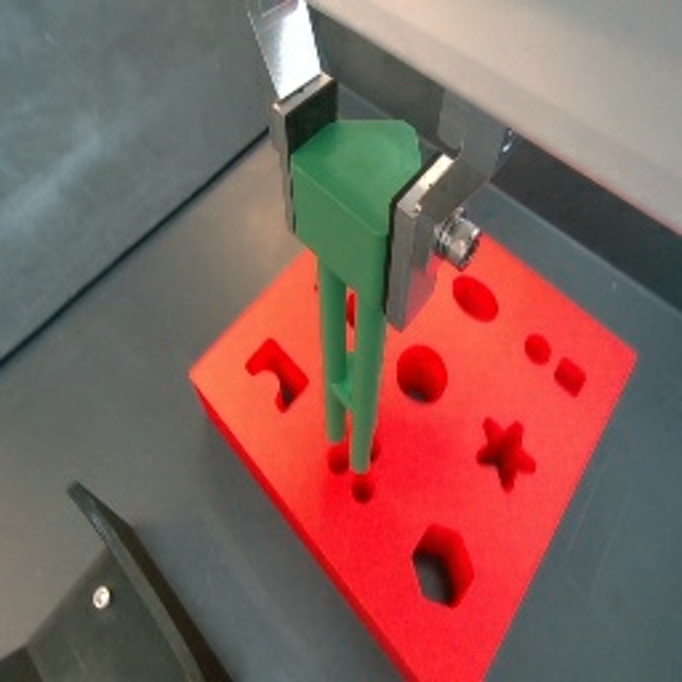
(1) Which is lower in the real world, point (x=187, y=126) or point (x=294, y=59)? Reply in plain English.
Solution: It's point (x=187, y=126).
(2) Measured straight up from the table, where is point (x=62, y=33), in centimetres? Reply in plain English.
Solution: Its height is 10.2 cm.
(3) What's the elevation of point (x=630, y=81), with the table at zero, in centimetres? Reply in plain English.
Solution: Its height is 26.6 cm.
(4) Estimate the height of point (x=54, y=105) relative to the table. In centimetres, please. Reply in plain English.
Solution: It's 7.8 cm up.
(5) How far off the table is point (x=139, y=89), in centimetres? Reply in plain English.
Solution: Its height is 6.2 cm.
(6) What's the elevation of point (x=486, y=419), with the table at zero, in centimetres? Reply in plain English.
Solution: Its height is 4.8 cm.
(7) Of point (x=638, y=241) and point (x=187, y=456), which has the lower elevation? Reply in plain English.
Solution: Point (x=187, y=456) is lower.
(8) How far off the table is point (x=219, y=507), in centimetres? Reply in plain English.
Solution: Its height is 0.0 cm.
